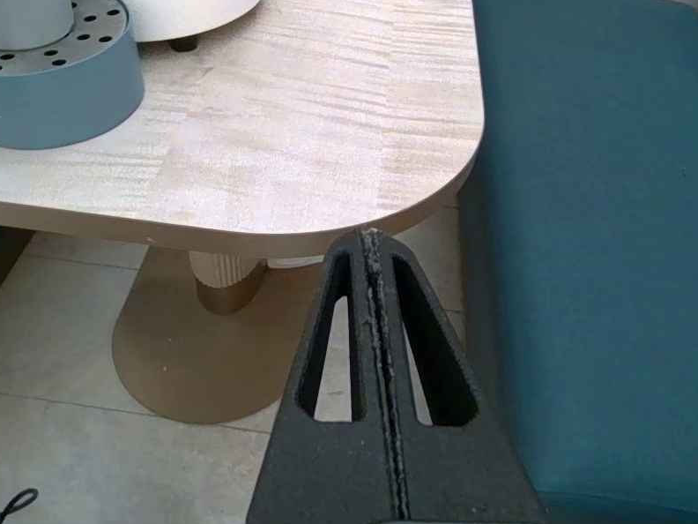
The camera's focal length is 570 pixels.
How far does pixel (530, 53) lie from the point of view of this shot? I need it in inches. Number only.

38.4

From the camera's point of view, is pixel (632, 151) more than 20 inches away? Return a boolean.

true

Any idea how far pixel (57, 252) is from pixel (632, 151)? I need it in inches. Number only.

41.7

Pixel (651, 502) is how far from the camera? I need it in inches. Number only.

19.8

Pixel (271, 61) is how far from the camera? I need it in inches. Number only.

15.9

